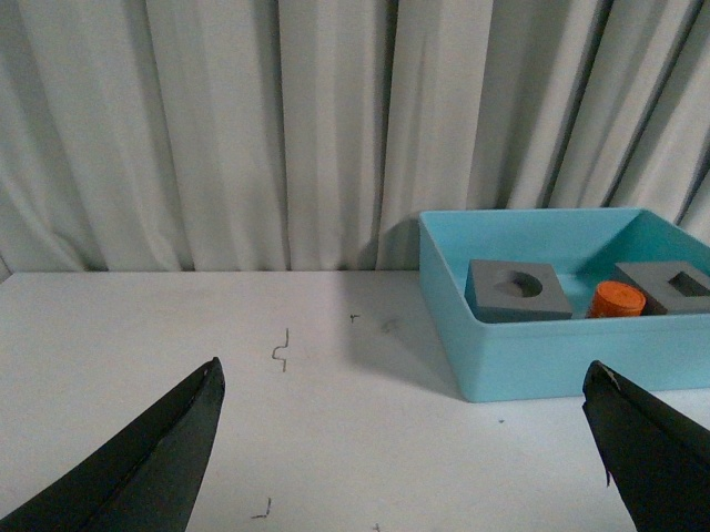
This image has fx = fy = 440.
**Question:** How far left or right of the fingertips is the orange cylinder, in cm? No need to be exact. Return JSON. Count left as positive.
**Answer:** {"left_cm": -25}

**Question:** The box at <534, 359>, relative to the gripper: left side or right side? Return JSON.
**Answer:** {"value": "right"}

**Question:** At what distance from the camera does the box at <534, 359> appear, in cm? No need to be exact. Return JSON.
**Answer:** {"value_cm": 39}

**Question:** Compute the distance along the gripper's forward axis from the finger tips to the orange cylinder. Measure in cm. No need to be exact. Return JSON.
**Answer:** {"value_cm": 28}

